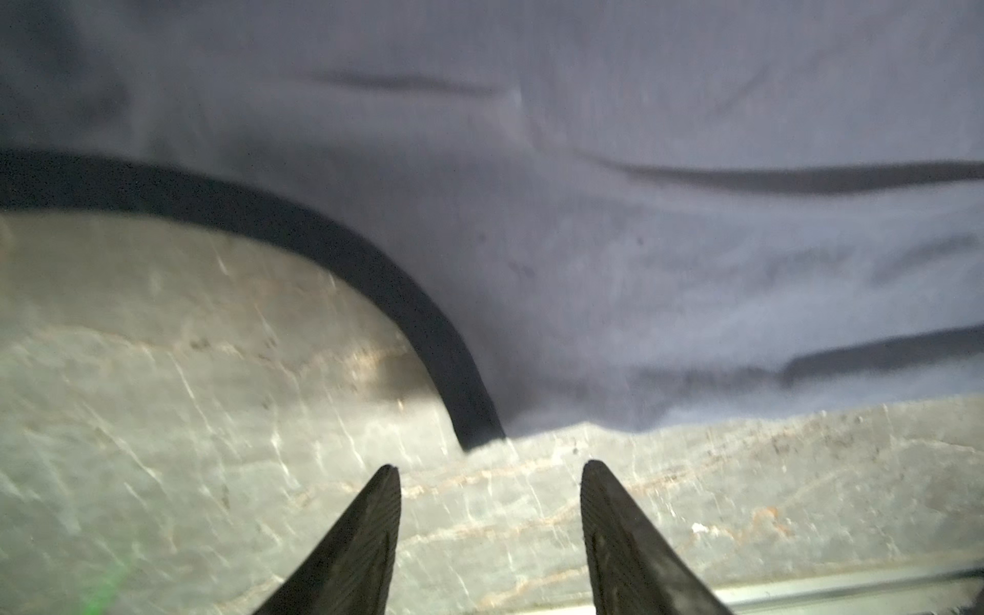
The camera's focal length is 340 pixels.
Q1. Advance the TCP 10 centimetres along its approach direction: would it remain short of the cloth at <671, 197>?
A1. No.

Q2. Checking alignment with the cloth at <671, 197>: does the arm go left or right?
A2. right

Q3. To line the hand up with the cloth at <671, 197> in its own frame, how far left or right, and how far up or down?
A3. Right: 6.5 centimetres, up: 6.3 centimetres.

